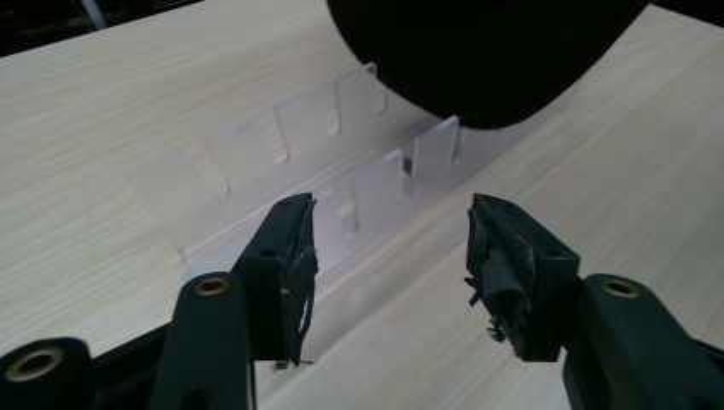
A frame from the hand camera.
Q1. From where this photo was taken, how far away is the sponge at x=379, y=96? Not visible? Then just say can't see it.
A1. can't see it

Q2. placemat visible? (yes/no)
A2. No.

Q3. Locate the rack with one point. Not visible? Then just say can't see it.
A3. x=282, y=146

